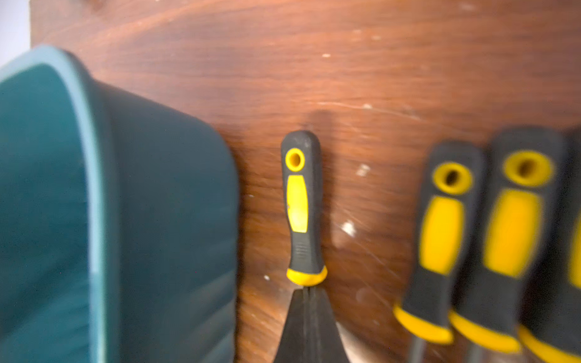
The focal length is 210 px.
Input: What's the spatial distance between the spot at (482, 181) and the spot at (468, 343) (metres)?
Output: Roughly 0.056 m in a straight line.
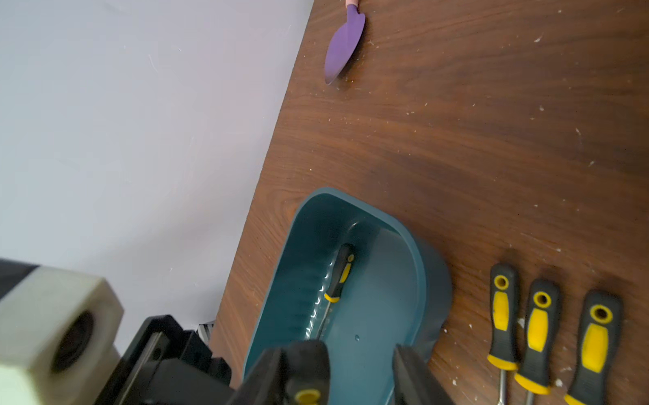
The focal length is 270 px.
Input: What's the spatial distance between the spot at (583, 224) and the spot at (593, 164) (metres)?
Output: Roughly 0.036 m in a straight line.
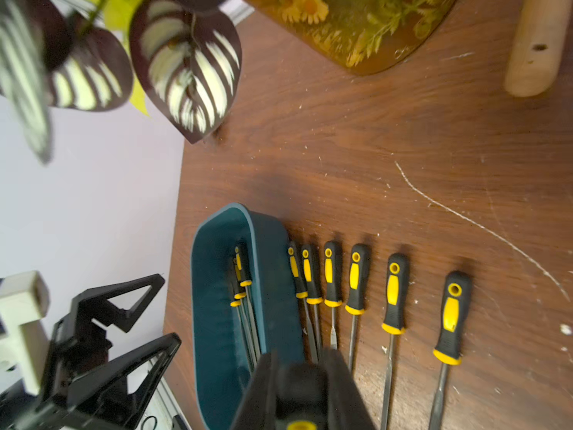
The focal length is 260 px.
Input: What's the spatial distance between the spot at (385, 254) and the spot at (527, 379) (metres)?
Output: Roughly 0.116 m in a straight line.
